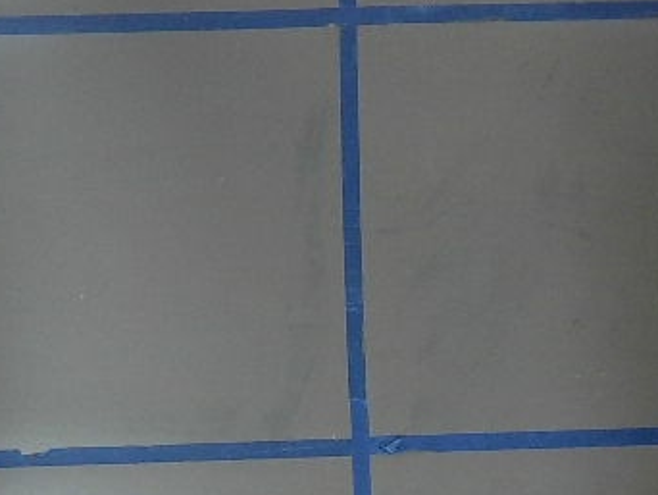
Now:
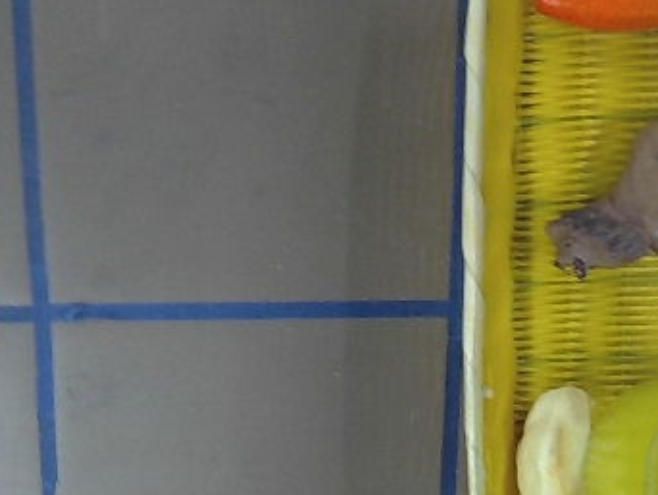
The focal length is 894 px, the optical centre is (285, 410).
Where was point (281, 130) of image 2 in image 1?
[600, 262]
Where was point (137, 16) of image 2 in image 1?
[462, 161]
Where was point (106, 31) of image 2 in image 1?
[433, 175]
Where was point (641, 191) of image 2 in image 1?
out of view
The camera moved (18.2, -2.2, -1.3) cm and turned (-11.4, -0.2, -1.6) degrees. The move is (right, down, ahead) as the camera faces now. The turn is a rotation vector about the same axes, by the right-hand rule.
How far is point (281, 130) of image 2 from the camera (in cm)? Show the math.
Same point in image 1: (600, 262)
Lens distortion: small
Corrected for the turn = (600, 262) rotated by (11.4, 0.2, 1.6) degrees = (628, 80)
Shift in x = 628 - 281 = 347 px
Pixels from centre = 628 - 285 = 343 px
Depth = (focal length * move right - pixels from centre * move ahead) / shift = (894 * 18.2 - 343 * (-1.3)) / 347 = (16270.8 - (-445.9)) / 347 = 16716.7 / 347 = 48.2 cm
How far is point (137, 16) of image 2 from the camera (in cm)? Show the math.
Same point in image 1: (462, 161)
Lens distortion: small
Corrected for the turn = (462, 161) rotated by (11.4, 0.2, 1.6) degrees = (490, -39)
Shift in x = 490 - 137 = 353 px
Pixels from centre = 490 - 285 = 205 px
Depth = (focal length * move right - pixels from centre * move ahead) / shift = (894 * 18.2 - 205 * (-1.3)) / 353 = (16270.8 - (-266.5)) / 353 = 16537.3 / 353 = 46.8 cm
